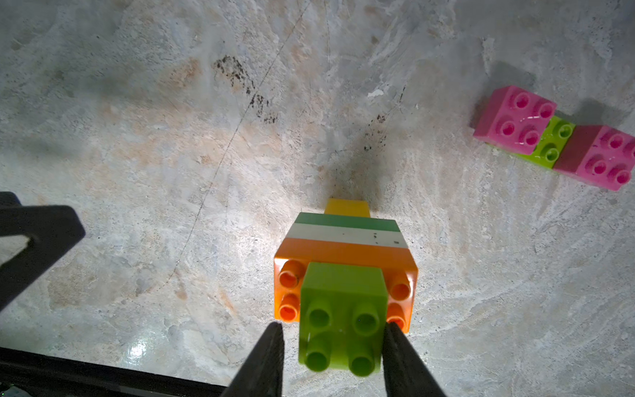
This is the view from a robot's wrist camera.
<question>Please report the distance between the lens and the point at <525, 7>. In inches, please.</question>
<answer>6.2 inches</answer>
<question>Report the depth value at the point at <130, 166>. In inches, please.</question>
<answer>7.9 inches</answer>
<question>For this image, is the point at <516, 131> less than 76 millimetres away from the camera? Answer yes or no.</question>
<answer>no</answer>
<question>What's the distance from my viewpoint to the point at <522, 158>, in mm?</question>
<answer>175 millimetres</answer>
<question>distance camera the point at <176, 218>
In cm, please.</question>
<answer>21.0 centimetres</answer>
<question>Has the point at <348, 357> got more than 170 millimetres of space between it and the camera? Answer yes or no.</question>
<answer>no</answer>
